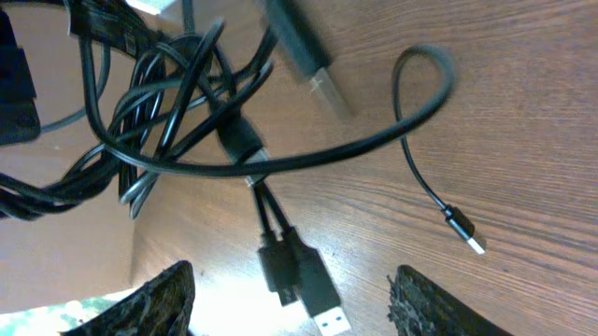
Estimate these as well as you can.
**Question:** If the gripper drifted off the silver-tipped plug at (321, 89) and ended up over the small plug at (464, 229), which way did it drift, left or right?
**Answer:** right

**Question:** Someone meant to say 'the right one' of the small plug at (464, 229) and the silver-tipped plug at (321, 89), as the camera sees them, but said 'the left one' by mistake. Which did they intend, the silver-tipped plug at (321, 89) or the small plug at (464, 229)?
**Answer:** the small plug

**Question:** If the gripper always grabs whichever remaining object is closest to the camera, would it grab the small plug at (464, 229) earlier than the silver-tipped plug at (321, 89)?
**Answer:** yes

